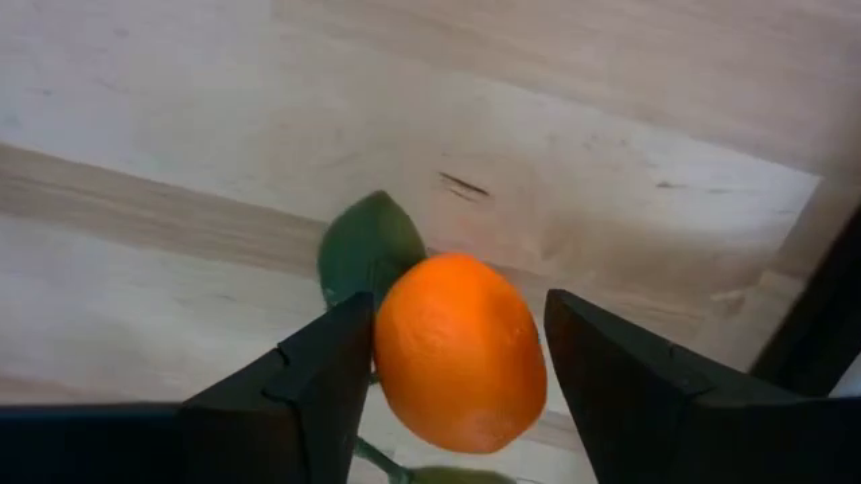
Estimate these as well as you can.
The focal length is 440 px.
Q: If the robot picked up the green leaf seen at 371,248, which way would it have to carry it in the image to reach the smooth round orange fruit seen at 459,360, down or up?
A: Down
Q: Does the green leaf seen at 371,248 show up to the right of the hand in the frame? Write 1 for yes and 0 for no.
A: 0
